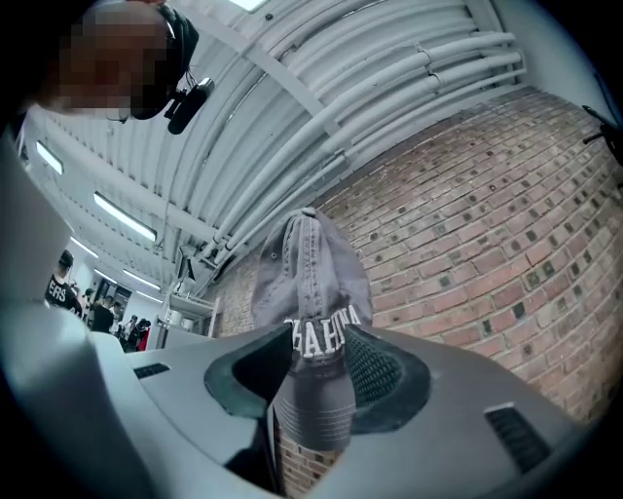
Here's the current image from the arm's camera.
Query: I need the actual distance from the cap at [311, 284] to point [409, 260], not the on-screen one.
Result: 52.2 centimeters
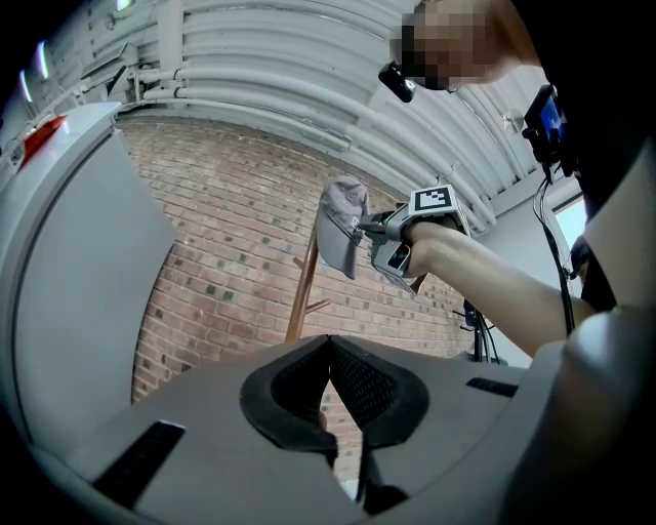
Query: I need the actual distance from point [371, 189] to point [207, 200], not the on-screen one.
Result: 115.3 centimeters
